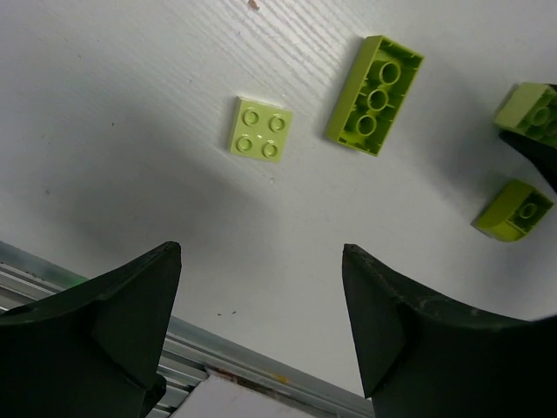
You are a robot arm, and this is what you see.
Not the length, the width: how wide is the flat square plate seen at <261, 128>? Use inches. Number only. 1.3
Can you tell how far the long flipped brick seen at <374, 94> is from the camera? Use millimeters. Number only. 212
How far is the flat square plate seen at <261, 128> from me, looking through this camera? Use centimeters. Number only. 19.9
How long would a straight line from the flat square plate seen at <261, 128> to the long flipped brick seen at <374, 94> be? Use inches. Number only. 3.0
